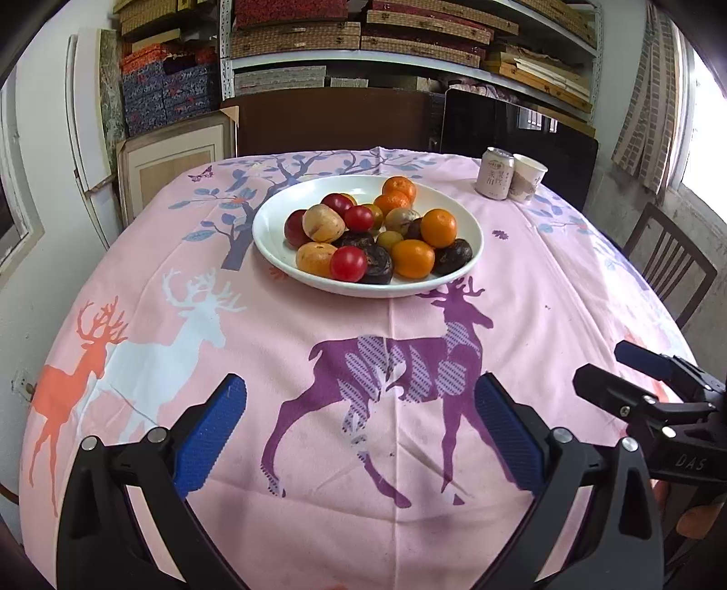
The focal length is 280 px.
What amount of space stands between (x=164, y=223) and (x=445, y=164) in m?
0.571

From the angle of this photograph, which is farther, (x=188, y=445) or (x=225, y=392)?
(x=225, y=392)

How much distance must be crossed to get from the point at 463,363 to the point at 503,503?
0.378ft

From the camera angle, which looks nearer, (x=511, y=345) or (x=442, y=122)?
(x=511, y=345)

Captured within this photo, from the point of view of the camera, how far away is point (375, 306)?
0.247 m

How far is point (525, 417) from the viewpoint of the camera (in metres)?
0.074

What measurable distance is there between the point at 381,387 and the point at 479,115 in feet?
3.935

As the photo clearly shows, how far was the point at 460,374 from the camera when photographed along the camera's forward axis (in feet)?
0.665

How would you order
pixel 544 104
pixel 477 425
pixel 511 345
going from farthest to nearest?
pixel 544 104, pixel 511 345, pixel 477 425

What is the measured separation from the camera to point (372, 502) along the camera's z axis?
0.440ft

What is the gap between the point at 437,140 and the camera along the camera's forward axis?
1058mm

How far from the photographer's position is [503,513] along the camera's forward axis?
122 millimetres

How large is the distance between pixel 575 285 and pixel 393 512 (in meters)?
0.340

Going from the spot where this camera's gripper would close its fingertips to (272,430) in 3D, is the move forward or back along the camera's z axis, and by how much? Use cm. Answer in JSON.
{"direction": "forward", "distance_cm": 3.3}

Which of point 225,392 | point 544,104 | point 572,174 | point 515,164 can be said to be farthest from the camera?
point 572,174

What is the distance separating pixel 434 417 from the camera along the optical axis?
0.177m

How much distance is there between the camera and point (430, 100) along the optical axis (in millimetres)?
945

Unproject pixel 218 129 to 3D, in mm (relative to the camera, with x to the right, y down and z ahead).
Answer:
(-577, -697, 886)

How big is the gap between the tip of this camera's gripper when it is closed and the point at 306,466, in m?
0.078

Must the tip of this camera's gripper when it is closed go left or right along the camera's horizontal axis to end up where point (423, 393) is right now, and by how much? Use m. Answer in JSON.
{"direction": "right", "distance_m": 0.046}

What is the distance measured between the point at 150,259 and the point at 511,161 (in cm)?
58.4

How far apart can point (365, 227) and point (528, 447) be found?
23.9 cm

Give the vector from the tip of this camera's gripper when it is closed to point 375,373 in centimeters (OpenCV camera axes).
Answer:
(1.2, 2.1, 7.2)

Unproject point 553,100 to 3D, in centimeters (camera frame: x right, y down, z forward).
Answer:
(100.0, -102.5, 89.4)

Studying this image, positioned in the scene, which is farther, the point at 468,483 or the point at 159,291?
the point at 159,291

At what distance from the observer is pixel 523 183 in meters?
0.426

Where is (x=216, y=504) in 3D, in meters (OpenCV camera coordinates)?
(-0.088, 0.126, 0.120)
